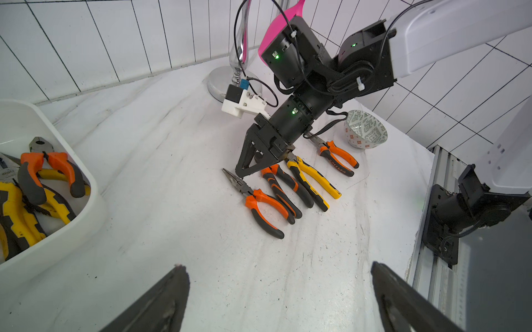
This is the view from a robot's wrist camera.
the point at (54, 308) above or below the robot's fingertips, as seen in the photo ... Below.
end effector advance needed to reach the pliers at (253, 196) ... 21.9 cm.
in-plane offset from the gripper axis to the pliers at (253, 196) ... 3.8 cm to the left, 11.2 cm down.
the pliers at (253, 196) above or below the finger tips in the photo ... Above.
